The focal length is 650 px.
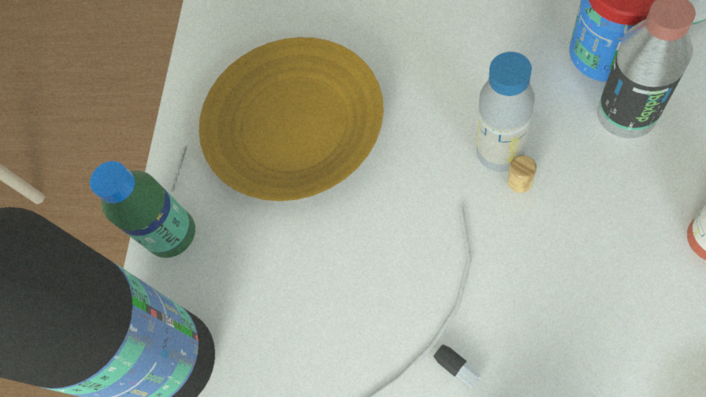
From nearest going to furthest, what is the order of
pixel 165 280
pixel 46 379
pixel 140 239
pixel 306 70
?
pixel 46 379 < pixel 140 239 < pixel 165 280 < pixel 306 70

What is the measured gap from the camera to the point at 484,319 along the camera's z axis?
53.2cm

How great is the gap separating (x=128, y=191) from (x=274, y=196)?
0.13 m

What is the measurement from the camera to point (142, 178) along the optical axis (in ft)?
1.71

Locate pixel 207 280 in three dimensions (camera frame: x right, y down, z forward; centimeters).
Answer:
(-12.9, 7.3, 58.1)

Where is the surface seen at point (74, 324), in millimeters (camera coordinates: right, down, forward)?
(-151, 68, 355)

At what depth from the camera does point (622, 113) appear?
0.55 meters

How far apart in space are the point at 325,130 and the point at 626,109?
0.27 m

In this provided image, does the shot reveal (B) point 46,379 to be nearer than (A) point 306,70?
Yes

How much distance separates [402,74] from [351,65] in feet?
0.17

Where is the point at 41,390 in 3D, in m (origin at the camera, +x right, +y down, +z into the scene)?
(-0.647, 0.398, 1.357)

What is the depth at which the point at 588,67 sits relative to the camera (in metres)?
0.59

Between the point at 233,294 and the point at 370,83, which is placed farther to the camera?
the point at 370,83

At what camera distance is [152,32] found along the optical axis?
67.04 inches

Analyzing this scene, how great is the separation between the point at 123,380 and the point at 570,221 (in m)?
0.37

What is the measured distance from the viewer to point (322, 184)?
22.87 inches

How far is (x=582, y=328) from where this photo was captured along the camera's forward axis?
517 mm

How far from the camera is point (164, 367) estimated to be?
466mm

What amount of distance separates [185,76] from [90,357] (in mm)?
367

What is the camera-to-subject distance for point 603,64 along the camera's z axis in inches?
22.58

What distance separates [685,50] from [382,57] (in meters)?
0.28

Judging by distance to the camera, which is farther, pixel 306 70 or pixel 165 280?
pixel 306 70

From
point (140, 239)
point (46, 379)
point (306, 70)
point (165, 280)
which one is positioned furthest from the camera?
point (306, 70)
